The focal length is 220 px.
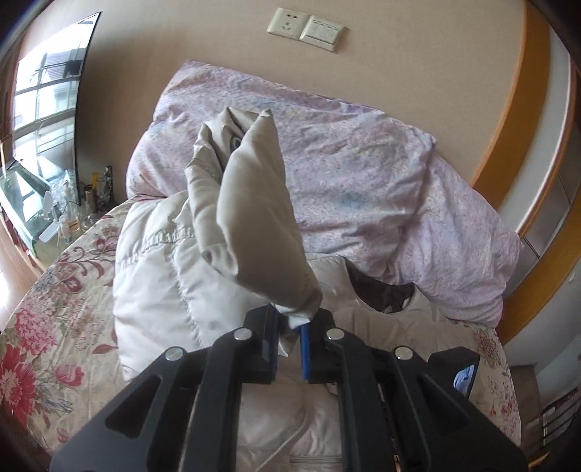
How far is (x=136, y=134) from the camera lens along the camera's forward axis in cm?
54.9

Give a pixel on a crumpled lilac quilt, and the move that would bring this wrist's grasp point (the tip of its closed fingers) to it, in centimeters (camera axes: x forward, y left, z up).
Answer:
(363, 163), offset (26.4, -14.2, 17.6)

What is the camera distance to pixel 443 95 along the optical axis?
0.382 m

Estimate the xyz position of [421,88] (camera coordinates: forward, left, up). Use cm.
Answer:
(38.9, -32.7, 37.0)

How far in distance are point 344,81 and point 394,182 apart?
274 mm

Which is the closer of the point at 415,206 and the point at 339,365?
the point at 339,365

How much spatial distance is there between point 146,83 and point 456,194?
36.57 inches

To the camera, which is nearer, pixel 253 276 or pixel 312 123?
pixel 253 276

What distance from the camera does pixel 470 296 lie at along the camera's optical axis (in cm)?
44.0

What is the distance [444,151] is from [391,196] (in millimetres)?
268

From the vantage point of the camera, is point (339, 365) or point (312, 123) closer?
point (339, 365)

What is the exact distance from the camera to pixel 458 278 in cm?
43.0

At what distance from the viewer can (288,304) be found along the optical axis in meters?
0.086

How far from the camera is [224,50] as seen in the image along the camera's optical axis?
0.406m

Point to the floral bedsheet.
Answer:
(47, 308)

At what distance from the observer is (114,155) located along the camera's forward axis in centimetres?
59.2

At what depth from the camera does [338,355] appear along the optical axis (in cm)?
7.1

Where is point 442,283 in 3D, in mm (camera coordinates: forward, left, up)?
(446, -377, -113)

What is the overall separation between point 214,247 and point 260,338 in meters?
0.038
